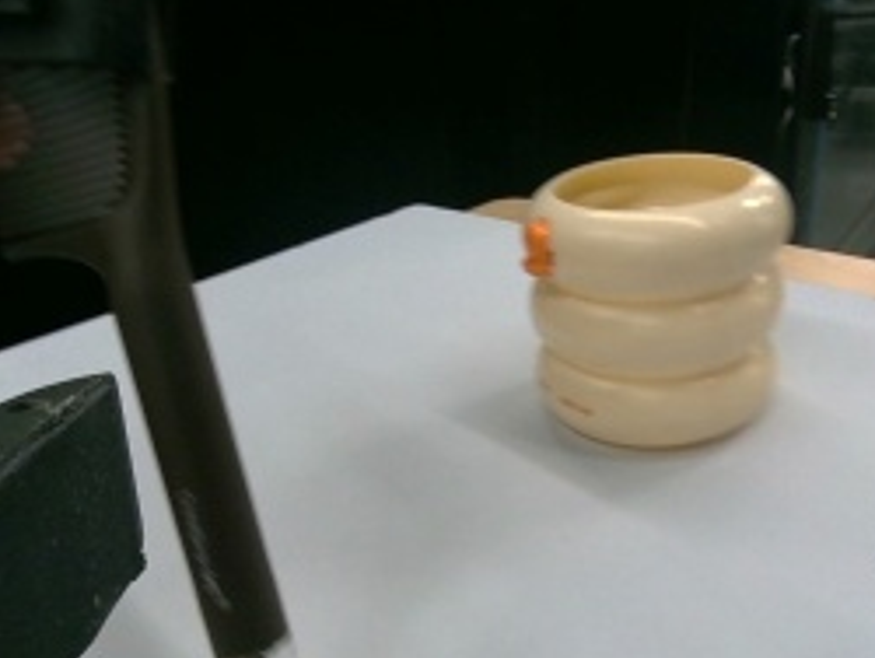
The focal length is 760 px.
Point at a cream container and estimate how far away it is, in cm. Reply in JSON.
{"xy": [659, 299], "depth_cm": 27.6}
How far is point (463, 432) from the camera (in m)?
0.345
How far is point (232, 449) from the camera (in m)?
0.173
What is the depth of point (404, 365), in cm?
41.0
